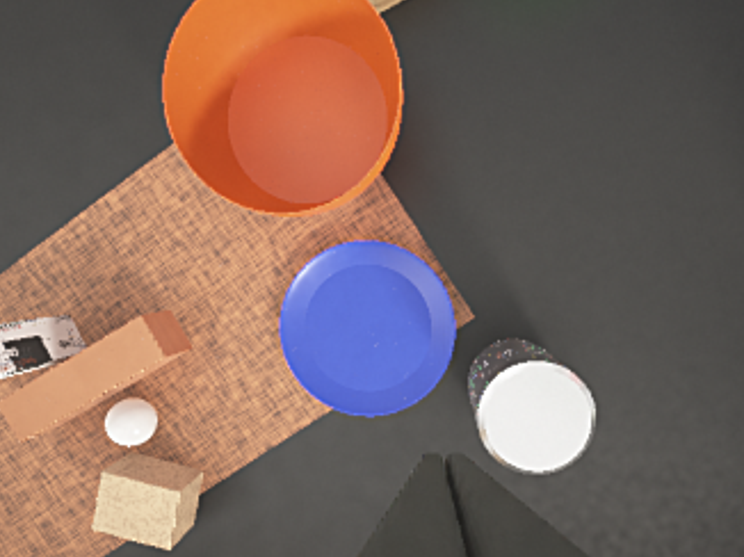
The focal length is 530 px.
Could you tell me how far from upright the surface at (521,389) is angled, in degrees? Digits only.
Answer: 90
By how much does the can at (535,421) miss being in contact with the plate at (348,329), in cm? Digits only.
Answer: 1.9
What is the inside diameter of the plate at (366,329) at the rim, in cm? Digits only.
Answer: 14.3
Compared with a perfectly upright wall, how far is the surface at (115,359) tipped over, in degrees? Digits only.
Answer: 90
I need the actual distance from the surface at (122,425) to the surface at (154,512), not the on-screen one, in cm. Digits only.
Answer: 7.5
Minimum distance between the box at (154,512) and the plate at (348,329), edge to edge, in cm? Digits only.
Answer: 12.3
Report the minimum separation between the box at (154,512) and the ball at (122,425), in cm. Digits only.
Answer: 1.6
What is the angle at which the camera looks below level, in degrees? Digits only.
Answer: 83
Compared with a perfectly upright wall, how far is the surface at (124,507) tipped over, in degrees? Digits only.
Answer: 90
